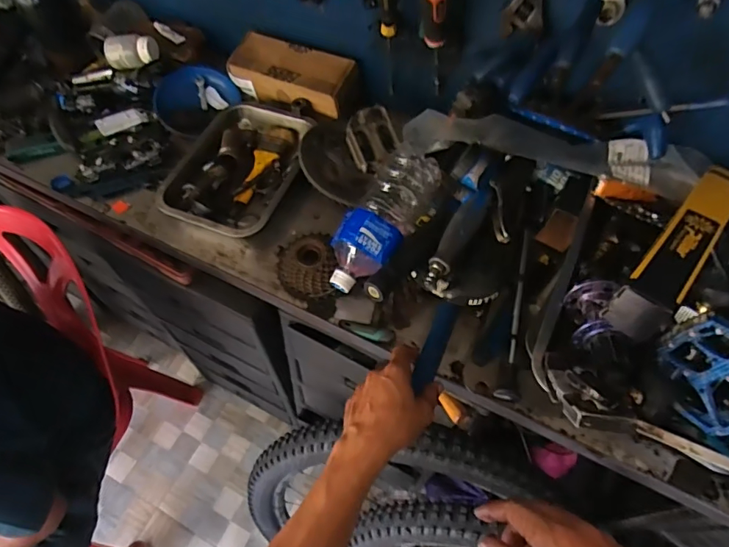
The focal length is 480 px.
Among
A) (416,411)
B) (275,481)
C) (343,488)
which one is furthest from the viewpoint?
(275,481)

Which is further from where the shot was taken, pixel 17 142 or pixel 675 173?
pixel 17 142

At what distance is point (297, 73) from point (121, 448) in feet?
3.74

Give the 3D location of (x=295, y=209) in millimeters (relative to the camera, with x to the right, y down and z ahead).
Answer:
(-108, -99, 736)

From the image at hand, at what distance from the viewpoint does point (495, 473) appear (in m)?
0.74

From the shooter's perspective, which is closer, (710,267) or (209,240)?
(710,267)

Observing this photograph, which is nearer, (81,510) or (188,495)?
(81,510)

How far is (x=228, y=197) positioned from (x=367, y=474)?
485mm

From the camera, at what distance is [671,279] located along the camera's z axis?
1.423 feet

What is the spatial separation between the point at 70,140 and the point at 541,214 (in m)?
0.77

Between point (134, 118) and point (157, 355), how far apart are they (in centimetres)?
90.5

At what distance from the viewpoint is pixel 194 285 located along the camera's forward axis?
790 mm

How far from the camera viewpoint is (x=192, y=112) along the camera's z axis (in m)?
0.83

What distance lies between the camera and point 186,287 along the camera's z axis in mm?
789

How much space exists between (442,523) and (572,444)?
0.29m

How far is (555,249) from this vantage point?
0.68 meters

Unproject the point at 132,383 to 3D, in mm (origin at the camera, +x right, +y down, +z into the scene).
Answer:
(-691, 327, 1392)

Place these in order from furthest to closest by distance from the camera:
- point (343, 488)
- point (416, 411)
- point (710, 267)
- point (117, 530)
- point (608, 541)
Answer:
point (117, 530) → point (710, 267) → point (416, 411) → point (343, 488) → point (608, 541)

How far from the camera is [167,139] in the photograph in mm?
798

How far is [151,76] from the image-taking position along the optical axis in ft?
2.69

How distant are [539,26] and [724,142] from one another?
0.870 feet

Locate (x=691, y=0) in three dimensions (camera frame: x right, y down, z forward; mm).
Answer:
(336, -282, 505)

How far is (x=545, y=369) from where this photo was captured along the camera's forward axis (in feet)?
1.70
